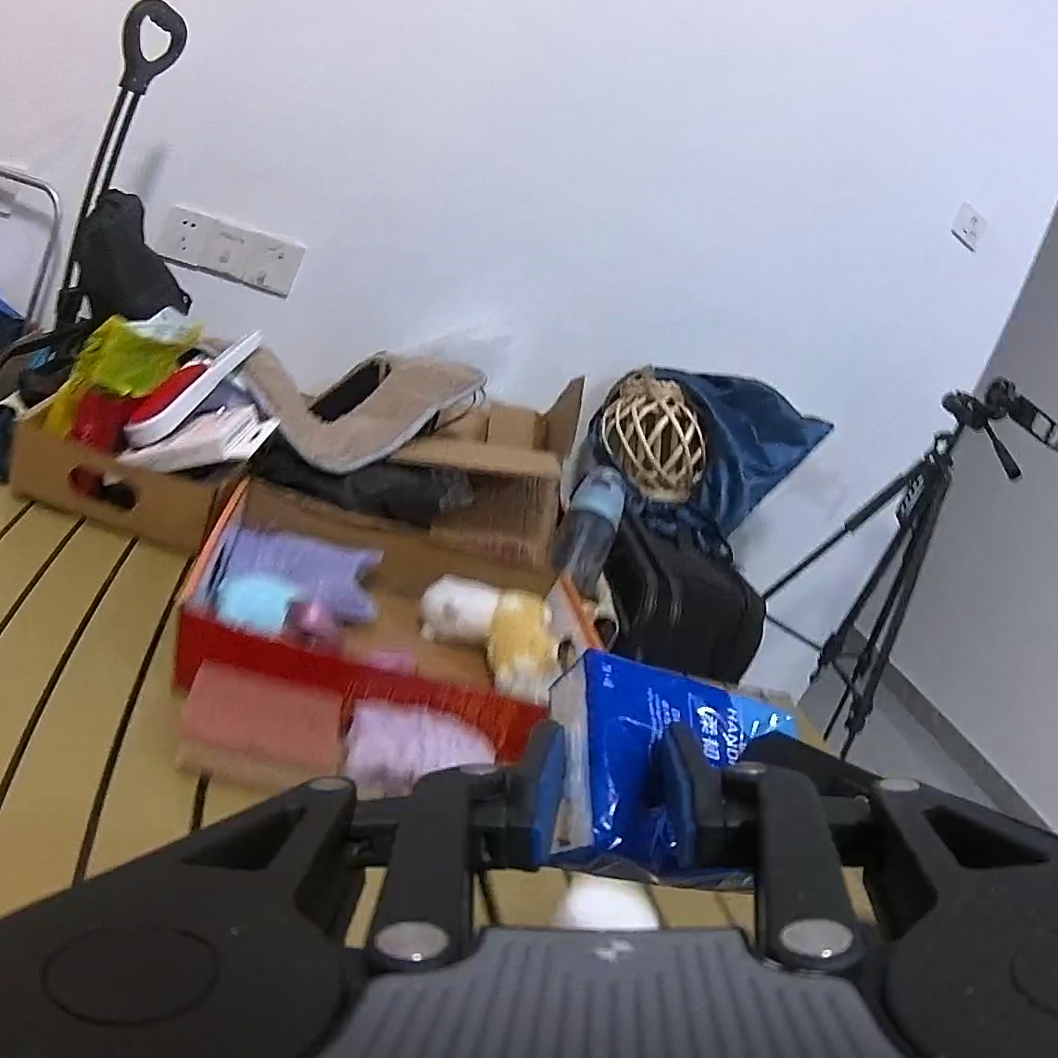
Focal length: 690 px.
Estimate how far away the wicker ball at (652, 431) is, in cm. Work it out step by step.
Physical size ≈ 21.9 cm
Edge pixels: (617, 382), (692, 487)
Size in the image = sqrt((692 - 617)^2 + (487 - 382)^2) = 129 px
Distance from the camera = focal length * physical size / size in the image = 690 * 21.9 / 129 = 117.1 cm
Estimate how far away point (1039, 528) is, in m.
2.173
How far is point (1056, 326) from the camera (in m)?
2.208
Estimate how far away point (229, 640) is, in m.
0.389
